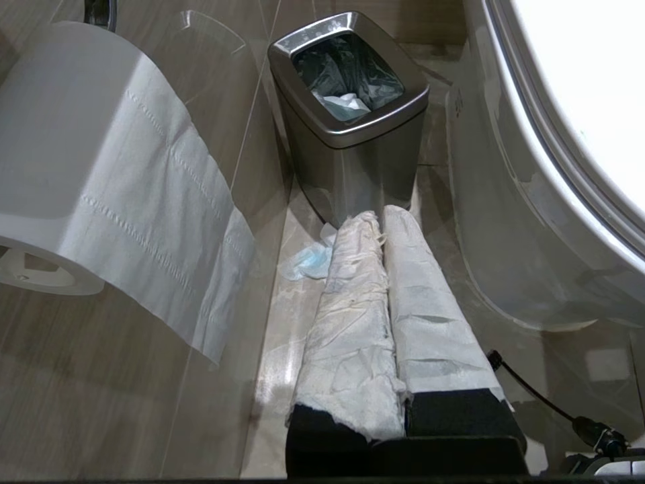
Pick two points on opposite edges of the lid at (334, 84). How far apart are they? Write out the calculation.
Real span ≈ 18.5 cm
Edge pixels: (293, 108), (400, 48)
Span in the image = √((400 - 293)² + (108 - 48)²) = 123 px
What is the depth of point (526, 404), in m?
0.647
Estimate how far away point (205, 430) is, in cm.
51.5
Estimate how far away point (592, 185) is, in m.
0.341
